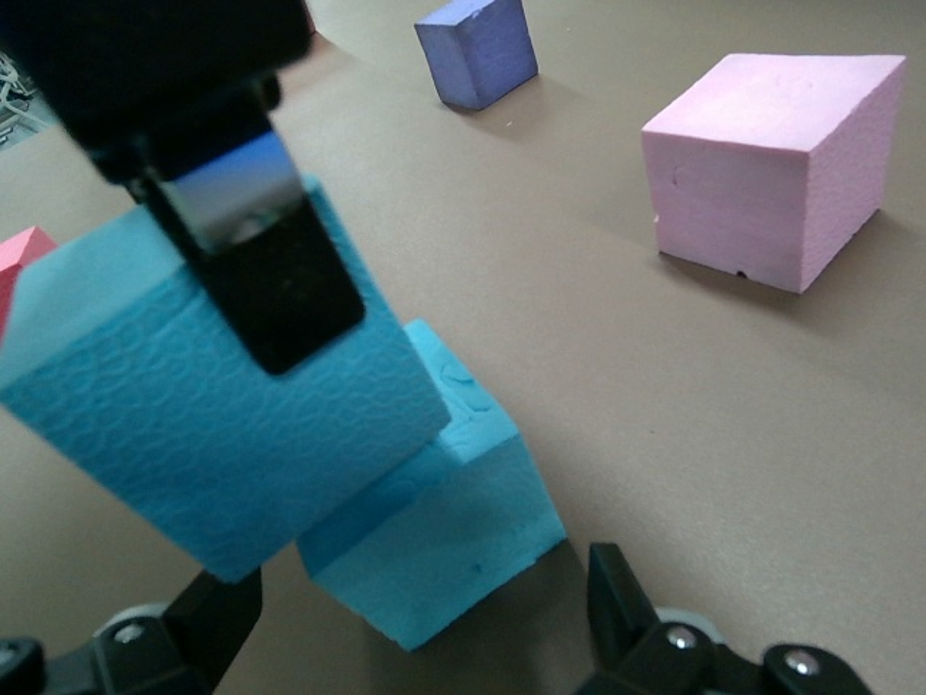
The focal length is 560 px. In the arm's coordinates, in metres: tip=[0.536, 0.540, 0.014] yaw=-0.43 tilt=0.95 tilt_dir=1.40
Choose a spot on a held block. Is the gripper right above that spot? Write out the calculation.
Held block: at (219, 422)
Going straight down, the gripper lands at: (429, 553)
Offset right in the image ≈ -0.005 m
Offset up in the image ≈ -0.014 m, after correcting for the viewing angle (in raw pixels, the point is above the landing spot)
Image right, in the arm's axes = (cos(yaw), sin(yaw)) = (cos(-0.43), sin(-0.43)) = (0.909, -0.417)
Image up, in the arm's axes = (-sin(yaw), cos(yaw)) = (0.417, 0.909)
Move = offset right × image right + offset up × image up = -0.005 × (0.909, -0.417) + (-0.014) × (0.417, 0.909) = (-0.010, -0.011) m
Target = tip + move = (0.536, 0.540) + (-0.010, -0.011) = (0.526, 0.529) m
Distance to move = √((-0.010)² + (-0.011)²) = 0.015 m
Lined up (within 0.02 m)? 0.015 < 0.02, so yes
